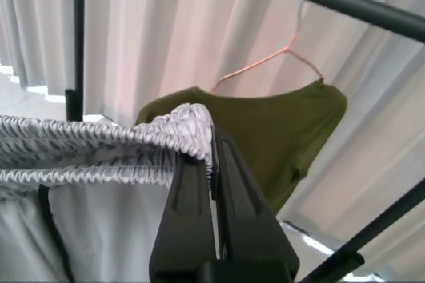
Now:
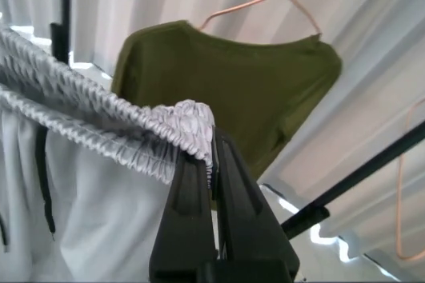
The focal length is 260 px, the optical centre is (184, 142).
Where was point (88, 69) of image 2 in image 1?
[99, 120]
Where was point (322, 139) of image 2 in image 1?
[339, 171]
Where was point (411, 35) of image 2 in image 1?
[411, 65]
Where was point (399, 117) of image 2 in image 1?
[415, 143]
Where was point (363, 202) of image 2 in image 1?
[395, 234]
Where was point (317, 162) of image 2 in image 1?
[337, 195]
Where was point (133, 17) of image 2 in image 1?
[139, 71]
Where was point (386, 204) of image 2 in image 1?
[420, 235]
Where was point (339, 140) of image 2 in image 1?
[357, 170]
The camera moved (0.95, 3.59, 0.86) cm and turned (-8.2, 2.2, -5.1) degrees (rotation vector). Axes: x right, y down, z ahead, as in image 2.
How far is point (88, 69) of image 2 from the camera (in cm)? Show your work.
Match in image 1: (99, 120)
Lens distortion: small
Corrected for the turn = (99, 120) rotated by (8.2, -2.2, 5.1) degrees = (90, 73)
Shift in y = 73 - 69 = 4 px, too small to triangulate
Depth ≈ 168.9 cm
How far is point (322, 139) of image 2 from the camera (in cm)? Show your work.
Match in image 1: (339, 171)
Lens distortion: small
Corrected for the turn = (339, 171) rotated by (8.2, -2.2, 5.1) degrees = (323, 146)
Shift in y = 146 - 139 = 7 px, too small to triangulate
Depth ≈ 117.3 cm
